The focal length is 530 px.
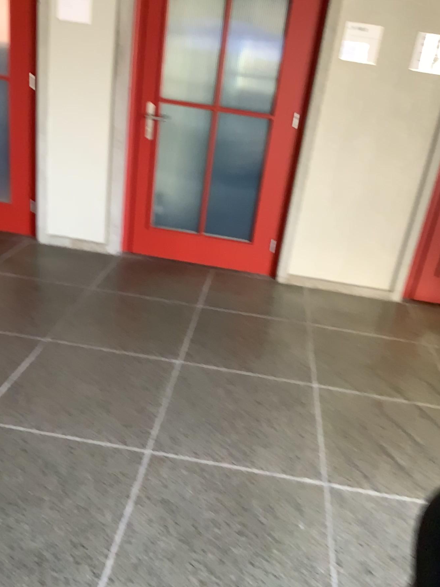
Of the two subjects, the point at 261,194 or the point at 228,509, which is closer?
the point at 228,509

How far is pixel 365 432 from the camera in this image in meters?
2.36

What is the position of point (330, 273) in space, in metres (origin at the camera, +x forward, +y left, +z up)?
(3.81, -0.79, 0.14)

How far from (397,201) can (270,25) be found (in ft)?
4.56

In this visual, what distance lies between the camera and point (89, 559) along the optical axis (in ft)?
5.28

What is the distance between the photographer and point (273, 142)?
11.6 feet

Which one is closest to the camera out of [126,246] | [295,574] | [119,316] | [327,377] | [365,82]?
[295,574]

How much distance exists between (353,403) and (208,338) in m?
0.85

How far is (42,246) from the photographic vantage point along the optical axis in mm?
3872

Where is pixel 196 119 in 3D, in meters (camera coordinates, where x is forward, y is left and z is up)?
(4.19, 0.19, 1.37)

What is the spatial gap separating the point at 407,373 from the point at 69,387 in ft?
5.80

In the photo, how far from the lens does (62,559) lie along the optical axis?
1.60m

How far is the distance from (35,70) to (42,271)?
1342 mm

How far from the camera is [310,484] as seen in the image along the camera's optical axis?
2018 millimetres

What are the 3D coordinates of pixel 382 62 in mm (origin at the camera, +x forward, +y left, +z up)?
(3237, -992, 1407)

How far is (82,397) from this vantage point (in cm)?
232

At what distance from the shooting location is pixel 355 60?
325 centimetres

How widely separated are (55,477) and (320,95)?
2.68 metres

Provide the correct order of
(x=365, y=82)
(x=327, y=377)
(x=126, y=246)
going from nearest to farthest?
(x=327, y=377) < (x=365, y=82) < (x=126, y=246)

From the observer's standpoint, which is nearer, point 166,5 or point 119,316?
point 119,316

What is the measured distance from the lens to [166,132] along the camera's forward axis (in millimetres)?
4410

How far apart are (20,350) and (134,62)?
1.99 meters

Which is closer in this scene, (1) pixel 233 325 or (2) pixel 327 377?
(2) pixel 327 377
